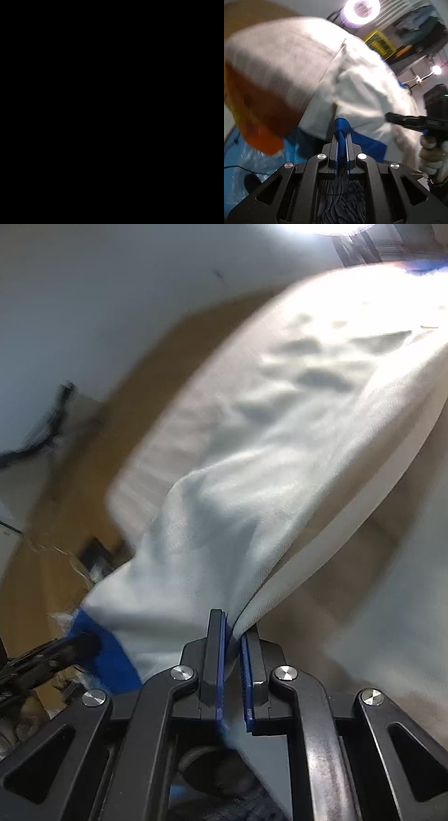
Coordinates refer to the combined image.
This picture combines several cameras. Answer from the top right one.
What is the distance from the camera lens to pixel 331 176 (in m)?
0.065

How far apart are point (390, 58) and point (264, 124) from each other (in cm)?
135.2

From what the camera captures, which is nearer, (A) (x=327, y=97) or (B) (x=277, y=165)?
(A) (x=327, y=97)

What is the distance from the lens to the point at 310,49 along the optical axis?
21.5 cm

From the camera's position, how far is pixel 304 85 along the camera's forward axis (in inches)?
6.11

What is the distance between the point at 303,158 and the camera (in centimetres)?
34.6

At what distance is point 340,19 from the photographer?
0.853 metres

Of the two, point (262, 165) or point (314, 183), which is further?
point (262, 165)

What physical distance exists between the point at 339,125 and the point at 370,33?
1.237m

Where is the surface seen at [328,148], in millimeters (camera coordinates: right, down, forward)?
(-8, 33, 91)

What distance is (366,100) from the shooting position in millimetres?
171

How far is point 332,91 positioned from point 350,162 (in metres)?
0.119

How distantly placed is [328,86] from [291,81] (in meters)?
0.061

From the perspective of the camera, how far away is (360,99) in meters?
0.168

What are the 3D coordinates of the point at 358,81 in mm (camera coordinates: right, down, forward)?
(41, -55, 178)

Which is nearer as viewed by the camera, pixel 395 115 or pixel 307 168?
pixel 307 168

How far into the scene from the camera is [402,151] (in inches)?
8.19
